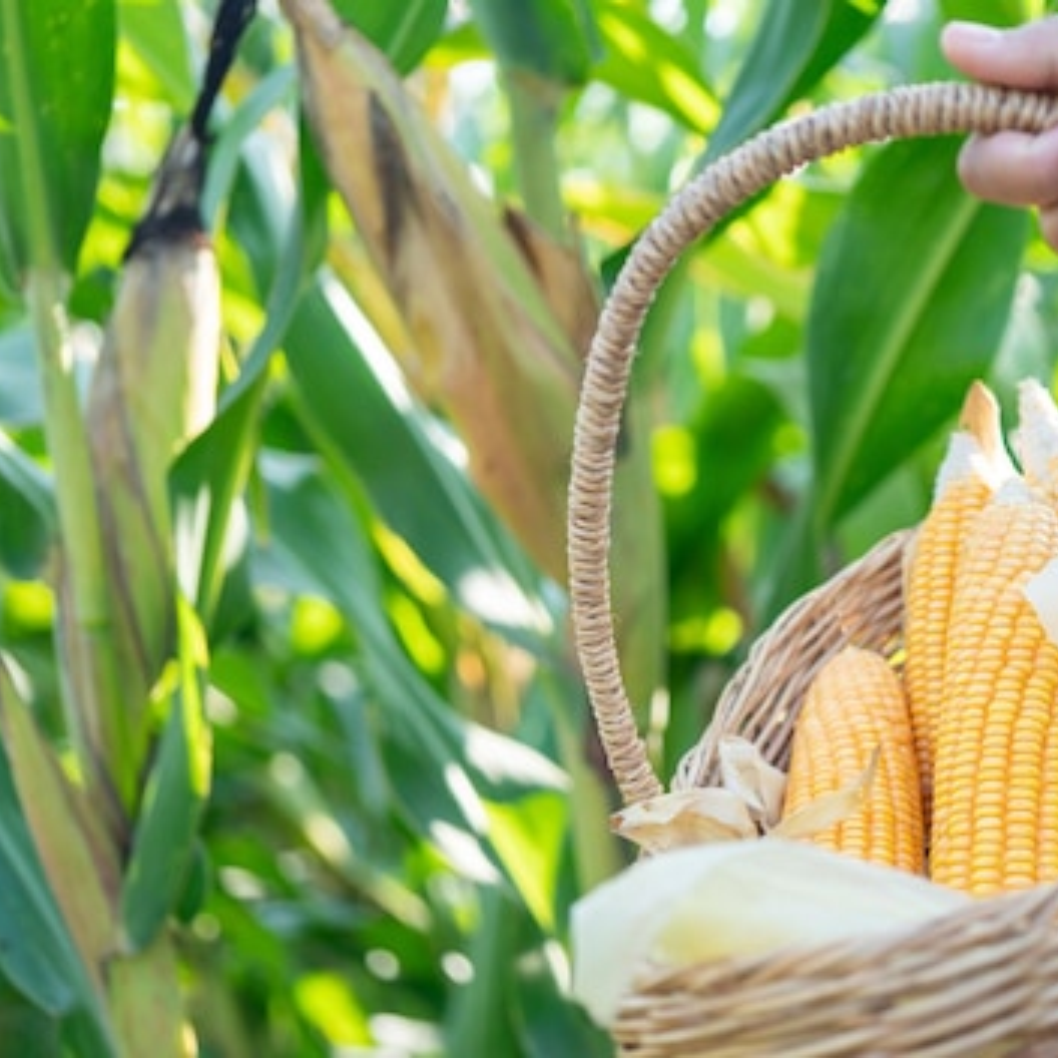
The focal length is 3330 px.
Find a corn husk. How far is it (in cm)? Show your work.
Position in the image: (734, 912)
Endpoints: (575, 939), (969, 897)
Size in the image = sqrt((969 - 575)^2 + (939 - 897)^2) = 396 px
Real size: about 12.5 cm
Distance = focal length * real size / size in the image = 3330 * 12.5 / 396 = 105.1 cm
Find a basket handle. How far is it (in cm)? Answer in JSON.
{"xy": [737, 190], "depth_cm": 118.8}
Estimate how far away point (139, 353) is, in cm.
151.8
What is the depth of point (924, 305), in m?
1.609
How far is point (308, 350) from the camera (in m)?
1.626
